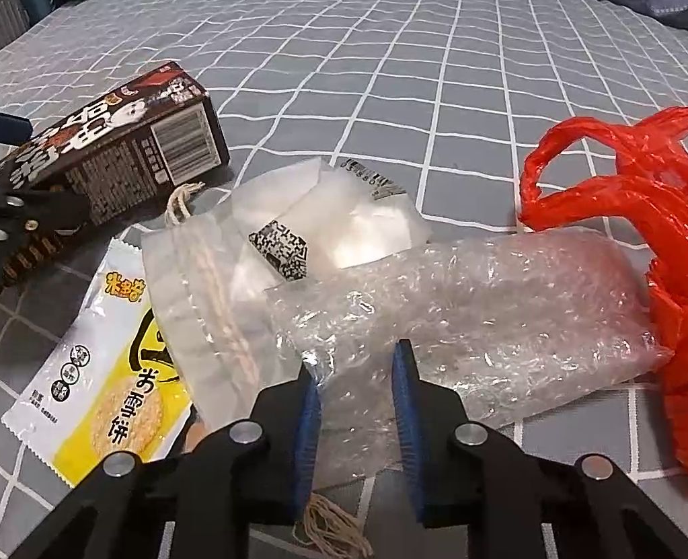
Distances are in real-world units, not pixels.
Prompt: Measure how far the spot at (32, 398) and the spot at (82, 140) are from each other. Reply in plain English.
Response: Roughly 12.9 cm in a straight line.

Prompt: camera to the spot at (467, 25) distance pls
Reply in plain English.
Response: Maybe 36.7 cm.

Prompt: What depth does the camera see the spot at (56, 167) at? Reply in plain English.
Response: Its depth is about 16.0 cm.

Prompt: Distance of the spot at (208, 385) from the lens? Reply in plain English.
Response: Looks like 13.5 cm.

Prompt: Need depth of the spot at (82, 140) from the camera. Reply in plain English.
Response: The depth is 17.3 cm.

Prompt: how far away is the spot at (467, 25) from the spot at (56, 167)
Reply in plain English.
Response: About 40.4 cm apart.

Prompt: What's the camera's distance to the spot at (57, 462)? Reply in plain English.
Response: It's 12.9 cm away.

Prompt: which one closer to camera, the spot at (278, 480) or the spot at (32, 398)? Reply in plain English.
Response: The spot at (278, 480) is closest.

